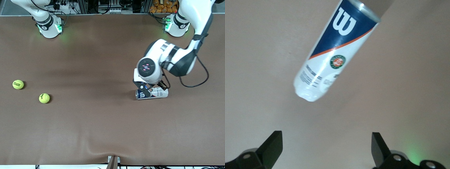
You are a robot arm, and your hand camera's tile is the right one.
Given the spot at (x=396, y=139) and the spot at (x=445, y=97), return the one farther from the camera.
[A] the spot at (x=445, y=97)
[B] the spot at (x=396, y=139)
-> B
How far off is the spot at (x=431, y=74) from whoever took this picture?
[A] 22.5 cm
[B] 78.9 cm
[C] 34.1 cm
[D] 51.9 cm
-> C
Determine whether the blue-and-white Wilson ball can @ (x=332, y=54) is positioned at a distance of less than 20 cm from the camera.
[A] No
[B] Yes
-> A
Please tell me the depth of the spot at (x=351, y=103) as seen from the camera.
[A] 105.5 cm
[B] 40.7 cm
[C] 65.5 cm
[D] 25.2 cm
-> B
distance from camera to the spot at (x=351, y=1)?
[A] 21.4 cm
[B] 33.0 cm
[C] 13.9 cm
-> A
